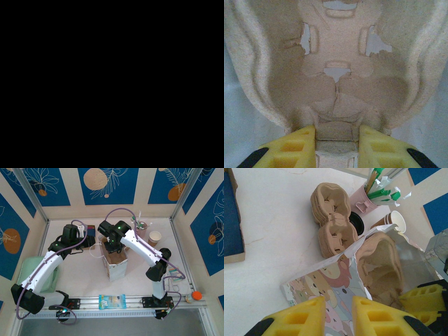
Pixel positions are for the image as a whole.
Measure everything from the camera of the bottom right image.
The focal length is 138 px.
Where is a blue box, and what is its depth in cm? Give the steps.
Location: (231, 220)
Opposite edges: (234, 177), (234, 262)
Size in pixels = 262 − 177 = 85 px
Actual size ≈ 17.1 cm
Depth = focal length × actual size / size in pixels = 138 × 17.1 / 85 = 27.8 cm
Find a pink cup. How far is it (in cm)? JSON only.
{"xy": [362, 201], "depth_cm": 44.1}
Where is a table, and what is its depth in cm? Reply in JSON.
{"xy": [276, 203], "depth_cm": 37.2}
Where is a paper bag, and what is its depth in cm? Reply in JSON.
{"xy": [329, 285], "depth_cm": 16.4}
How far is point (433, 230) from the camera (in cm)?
64.8
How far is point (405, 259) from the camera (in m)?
0.20
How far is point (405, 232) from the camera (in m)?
0.75
